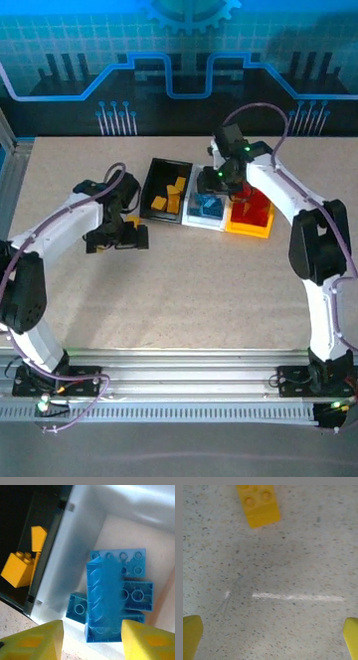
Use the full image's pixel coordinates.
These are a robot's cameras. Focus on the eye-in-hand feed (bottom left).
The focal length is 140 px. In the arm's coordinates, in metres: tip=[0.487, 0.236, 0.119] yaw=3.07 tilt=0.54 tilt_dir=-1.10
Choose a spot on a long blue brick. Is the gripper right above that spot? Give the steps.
Long blue brick: pixel (104, 594)
Spot straight below the gripper: (107, 609)
Offset right in the image ≈ -0.002 m
Offset up in the image ≈ 0.015 m
Image right, in the arm's axes = (cos(yaw), sin(yaw)) = (cos(3.07), sin(3.07)) = (-0.997, 0.072)
Image up, in the arm's axes = (-sin(yaw), cos(yaw)) = (-0.072, -0.997)
Move = offset right * image right + offset up * image up = -0.002 * (-0.997, 0.072) + 0.015 * (-0.072, -0.997) = (0.001, -0.015) m
Target = tip + move = (0.487, 0.236) + (0.001, -0.015) = (0.488, 0.221) m
Distance to move = sqrt(0.001^2 + (-0.015)^2) = 0.015 m
Lined up (within 0.02 m)? 0.015 < 0.02, so yes
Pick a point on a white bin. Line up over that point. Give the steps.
White bin: pixel (82, 532)
Spot straight below the gripper: (107, 609)
Offset right in the image ≈ -0.022 m
Offset up in the image ≈ 0.076 m
Image right, in the arm's axes = (cos(yaw), sin(yaw)) = (cos(3.07), sin(3.07)) = (-0.997, 0.072)
Image up, in the arm's axes = (-sin(yaw), cos(yaw)) = (-0.072, -0.997)
Move = offset right * image right + offset up * image up = -0.022 * (-0.997, 0.072) + 0.076 * (-0.072, -0.997) = (0.016, -0.077) m
Target = tip + move = (0.487, 0.236) + (0.016, -0.077) = (0.503, 0.159) m
Distance to move = sqrt(0.016^2 + (-0.077)^2) = 0.079 m
Already lined up (within 0.02 m)? 0.079 >= 0.02, so no
